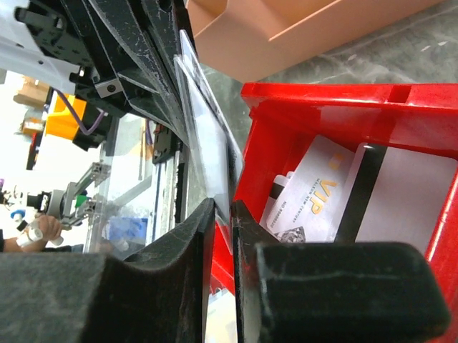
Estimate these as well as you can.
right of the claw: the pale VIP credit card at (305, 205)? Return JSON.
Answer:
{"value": true}
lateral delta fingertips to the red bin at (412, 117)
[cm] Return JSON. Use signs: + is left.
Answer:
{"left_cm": -7.1}
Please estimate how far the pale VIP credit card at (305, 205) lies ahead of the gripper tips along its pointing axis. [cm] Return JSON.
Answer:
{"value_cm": 2.9}
